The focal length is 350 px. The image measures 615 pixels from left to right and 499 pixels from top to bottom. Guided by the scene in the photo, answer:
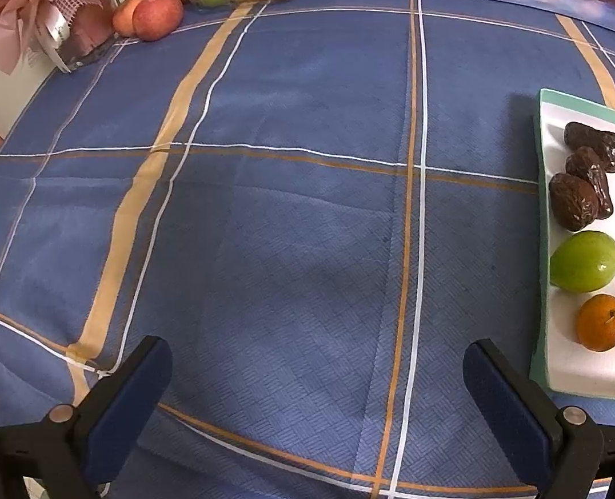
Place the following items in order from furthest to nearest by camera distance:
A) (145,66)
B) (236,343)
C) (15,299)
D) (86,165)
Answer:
(145,66), (86,165), (15,299), (236,343)

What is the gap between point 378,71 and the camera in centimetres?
28.4

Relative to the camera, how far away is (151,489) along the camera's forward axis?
176 millimetres

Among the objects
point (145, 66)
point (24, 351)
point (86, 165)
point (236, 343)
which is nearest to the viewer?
point (236, 343)

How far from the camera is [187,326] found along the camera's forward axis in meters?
0.223

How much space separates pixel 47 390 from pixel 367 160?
0.321 m

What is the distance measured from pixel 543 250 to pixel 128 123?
39.4 cm

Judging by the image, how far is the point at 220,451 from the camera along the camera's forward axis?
0.183 metres

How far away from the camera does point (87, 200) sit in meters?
0.291

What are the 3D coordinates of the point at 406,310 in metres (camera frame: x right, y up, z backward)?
(0.059, -0.037, -0.202)

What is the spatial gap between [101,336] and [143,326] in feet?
0.138

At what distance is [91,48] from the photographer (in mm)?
415

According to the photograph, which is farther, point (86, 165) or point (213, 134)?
point (86, 165)

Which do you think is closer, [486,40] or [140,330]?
[140,330]

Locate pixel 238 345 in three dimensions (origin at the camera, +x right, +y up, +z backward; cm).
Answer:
(-4.3, -6.0, -21.2)

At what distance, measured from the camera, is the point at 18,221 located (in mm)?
310

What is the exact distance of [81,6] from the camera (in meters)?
0.319

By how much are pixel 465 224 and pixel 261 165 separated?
0.156 m

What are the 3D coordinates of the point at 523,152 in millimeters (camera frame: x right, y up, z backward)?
(168, 74, -227)

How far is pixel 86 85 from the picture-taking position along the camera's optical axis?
1.301ft

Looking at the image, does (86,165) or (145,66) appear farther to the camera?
(145,66)

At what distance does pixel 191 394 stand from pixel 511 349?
200 millimetres

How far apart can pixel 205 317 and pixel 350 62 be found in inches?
10.07
